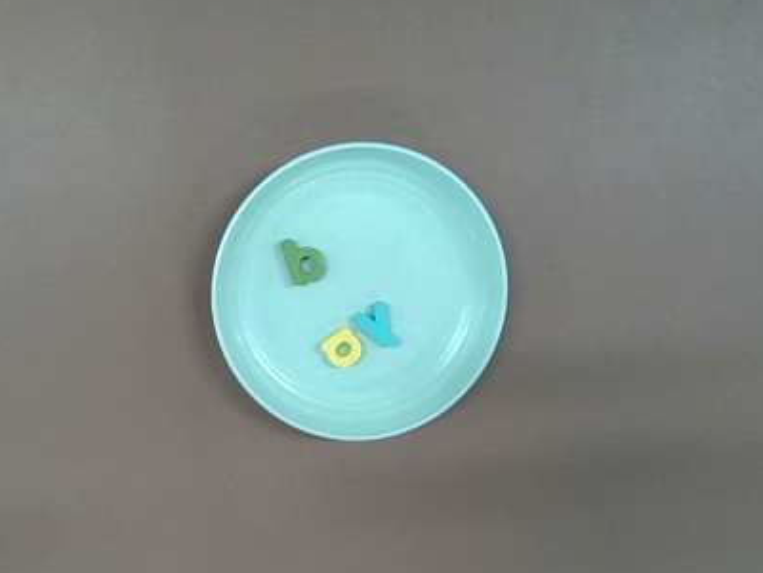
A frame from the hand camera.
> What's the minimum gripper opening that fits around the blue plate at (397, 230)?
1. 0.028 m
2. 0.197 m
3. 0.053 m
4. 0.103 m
2. 0.197 m
